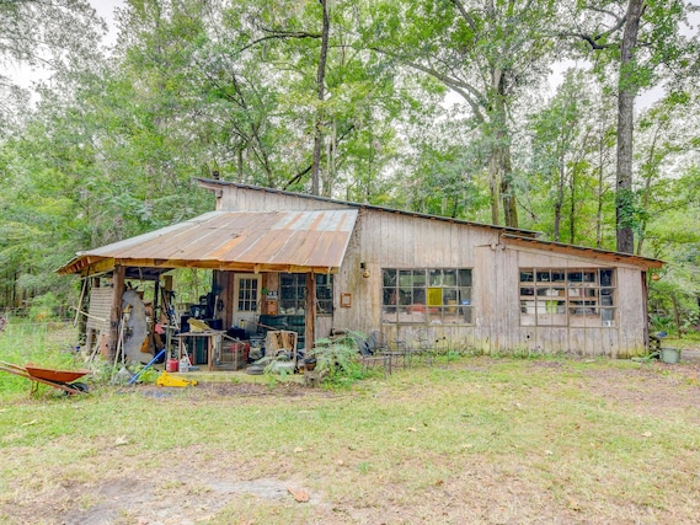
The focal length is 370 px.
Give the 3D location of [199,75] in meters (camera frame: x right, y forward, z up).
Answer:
(-6.35, 16.07, 7.94)

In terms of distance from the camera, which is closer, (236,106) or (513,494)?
(513,494)

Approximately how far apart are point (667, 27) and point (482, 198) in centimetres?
835

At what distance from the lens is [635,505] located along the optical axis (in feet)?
9.26

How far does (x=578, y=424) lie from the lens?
4535 millimetres

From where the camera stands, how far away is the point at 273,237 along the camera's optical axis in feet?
26.6

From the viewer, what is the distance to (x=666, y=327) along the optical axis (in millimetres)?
12623

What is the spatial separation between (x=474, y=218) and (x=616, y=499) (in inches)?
797

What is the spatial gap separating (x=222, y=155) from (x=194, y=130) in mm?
1985

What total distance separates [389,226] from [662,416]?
22.4 feet

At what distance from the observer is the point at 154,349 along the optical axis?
8.18 m

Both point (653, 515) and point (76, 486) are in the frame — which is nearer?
point (653, 515)

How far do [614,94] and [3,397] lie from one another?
19.2 m

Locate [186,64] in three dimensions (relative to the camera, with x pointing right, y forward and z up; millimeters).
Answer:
(-6834, 15893, 8302)

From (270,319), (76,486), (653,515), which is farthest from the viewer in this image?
(270,319)

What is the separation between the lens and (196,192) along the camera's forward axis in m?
16.0

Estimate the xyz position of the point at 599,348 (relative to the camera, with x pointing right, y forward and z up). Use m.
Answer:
(6.21, 9.05, -2.14)

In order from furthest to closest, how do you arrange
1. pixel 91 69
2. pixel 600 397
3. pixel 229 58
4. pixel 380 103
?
1. pixel 380 103
2. pixel 229 58
3. pixel 91 69
4. pixel 600 397

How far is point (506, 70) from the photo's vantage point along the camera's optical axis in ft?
45.2

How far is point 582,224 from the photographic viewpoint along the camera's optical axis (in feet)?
58.0

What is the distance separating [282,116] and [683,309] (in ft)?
65.3

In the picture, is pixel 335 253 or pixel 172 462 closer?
pixel 172 462

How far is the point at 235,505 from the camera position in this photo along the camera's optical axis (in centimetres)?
286
